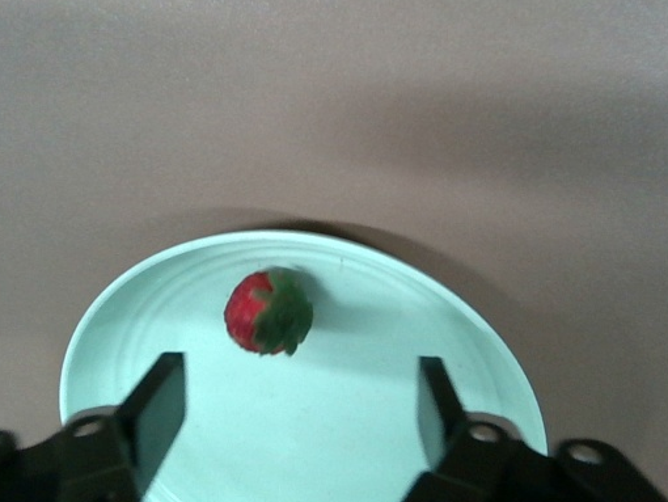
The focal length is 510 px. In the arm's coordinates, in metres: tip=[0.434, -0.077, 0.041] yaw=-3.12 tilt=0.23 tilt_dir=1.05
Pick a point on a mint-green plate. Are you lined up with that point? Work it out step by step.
Mint-green plate: at (309, 429)
Where the gripper would land: (320, 325)
Offset right in the picture ≈ -0.006 m
Offset up in the picture ≈ -0.054 m
Picture right, in the arm's axes = (cos(yaw), sin(yaw)) = (cos(-3.12), sin(-3.12)) = (-1.000, -0.022)
Picture up, in the arm's axes = (-sin(yaw), cos(yaw)) = (0.022, -1.000)
Move = offset right × picture right + offset up × picture up = -0.006 × (-1.000, -0.022) + (-0.054) × (0.022, -1.000) = (0.005, 0.054) m
Goal = tip + move = (0.434, -0.077) + (0.005, 0.054) = (0.439, -0.023) m
Distance to move = √(0.005² + 0.054²) = 0.054 m
Lined up (within 0.02 m)? 0.054 ≥ 0.02, so no
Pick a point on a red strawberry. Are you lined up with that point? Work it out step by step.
Red strawberry: at (269, 313)
Where the gripper would land: (320, 325)
Offset right in the picture ≈ -0.014 m
Offset up in the picture ≈ 0.018 m
Picture right, in the arm's axes = (cos(yaw), sin(yaw)) = (cos(-3.12), sin(-3.12)) = (-1.000, -0.022)
Picture up, in the arm's axes = (-sin(yaw), cos(yaw)) = (0.022, -1.000)
Move = offset right × picture right + offset up × picture up = -0.014 × (-1.000, -0.022) + 0.018 × (0.022, -1.000) = (0.014, -0.018) m
Goal = tip + move = (0.434, -0.077) + (0.014, -0.018) = (0.448, -0.095) m
Distance to move = √(0.014² + (-0.018)²) = 0.023 m
Lined up (within 0.02 m)? 0.023 ≥ 0.02, so no
